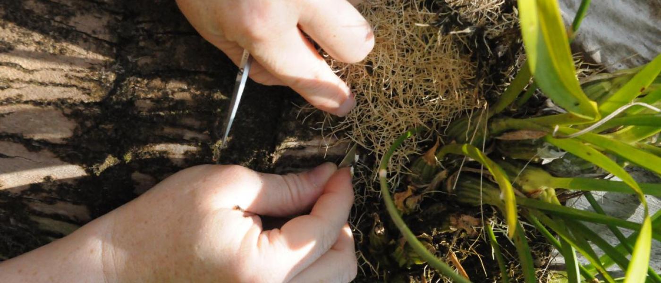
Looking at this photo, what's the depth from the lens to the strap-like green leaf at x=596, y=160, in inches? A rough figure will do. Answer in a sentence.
From the lens, the strap-like green leaf at x=596, y=160 is about 16in away.
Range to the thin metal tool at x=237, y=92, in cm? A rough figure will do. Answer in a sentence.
Relative to the camera, the thin metal tool at x=237, y=92 sits at a depth of 47cm.
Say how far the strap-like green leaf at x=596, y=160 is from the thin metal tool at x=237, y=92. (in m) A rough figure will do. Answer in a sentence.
Between the strap-like green leaf at x=596, y=160 and the thin metal tool at x=237, y=92, the distance is 0.24m.
